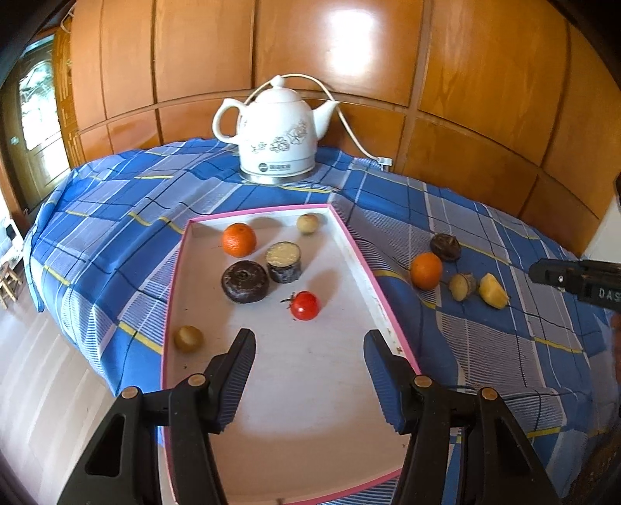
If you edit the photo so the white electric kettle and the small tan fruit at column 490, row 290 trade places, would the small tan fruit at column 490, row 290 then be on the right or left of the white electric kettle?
left
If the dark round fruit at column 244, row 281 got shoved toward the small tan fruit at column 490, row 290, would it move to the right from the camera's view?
yes
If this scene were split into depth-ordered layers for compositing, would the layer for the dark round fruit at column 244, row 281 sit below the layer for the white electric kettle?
no
